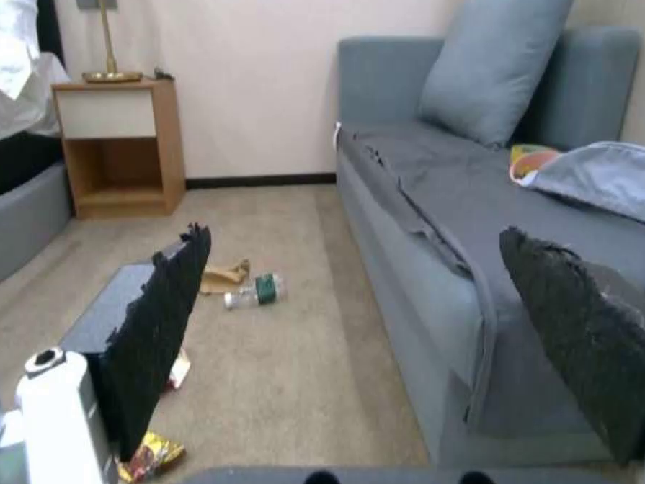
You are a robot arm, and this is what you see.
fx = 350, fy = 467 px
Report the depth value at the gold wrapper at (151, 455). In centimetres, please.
65.3 centimetres

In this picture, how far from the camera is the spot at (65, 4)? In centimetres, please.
164.3 centimetres

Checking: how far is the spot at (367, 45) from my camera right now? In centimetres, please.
168.7 centimetres

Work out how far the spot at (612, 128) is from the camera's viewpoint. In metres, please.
1.071 metres

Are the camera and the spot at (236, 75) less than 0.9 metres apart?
Nope

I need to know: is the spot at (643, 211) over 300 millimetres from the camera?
Yep

